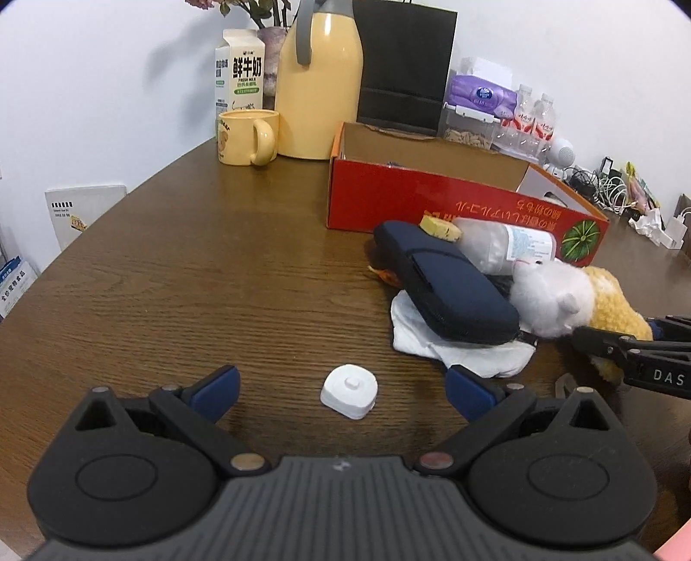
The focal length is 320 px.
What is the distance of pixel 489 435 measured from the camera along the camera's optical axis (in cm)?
6.8

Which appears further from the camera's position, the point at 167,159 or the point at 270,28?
the point at 167,159

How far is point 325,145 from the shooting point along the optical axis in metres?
0.476

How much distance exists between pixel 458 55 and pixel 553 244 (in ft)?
1.942

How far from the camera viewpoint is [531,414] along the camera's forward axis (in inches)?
3.13

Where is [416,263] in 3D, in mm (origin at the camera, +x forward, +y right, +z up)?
(204, 47, 16)

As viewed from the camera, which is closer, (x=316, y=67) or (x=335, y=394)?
(x=335, y=394)

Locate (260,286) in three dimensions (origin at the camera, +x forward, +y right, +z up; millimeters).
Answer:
(230, -60, 1)

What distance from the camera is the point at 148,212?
31.1 centimetres

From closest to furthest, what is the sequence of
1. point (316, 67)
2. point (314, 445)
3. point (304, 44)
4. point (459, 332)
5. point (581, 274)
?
point (314, 445) → point (459, 332) → point (581, 274) → point (304, 44) → point (316, 67)

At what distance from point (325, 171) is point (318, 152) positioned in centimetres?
5.8

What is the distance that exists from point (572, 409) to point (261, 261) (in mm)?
233

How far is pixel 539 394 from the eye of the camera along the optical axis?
0.565ft

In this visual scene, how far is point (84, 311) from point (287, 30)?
56.5 centimetres

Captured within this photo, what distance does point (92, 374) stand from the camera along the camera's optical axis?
0.480 feet

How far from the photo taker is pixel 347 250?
28.0 cm

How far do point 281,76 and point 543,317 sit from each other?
1.585ft

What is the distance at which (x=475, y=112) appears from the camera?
1.698 feet

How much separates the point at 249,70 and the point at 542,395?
0.624 metres

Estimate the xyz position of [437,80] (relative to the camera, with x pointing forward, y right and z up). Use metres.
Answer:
(0.511, 0.181, 0.404)

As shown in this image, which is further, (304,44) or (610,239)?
(610,239)

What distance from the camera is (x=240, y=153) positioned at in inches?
16.97

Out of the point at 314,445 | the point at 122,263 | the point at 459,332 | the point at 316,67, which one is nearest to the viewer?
the point at 314,445
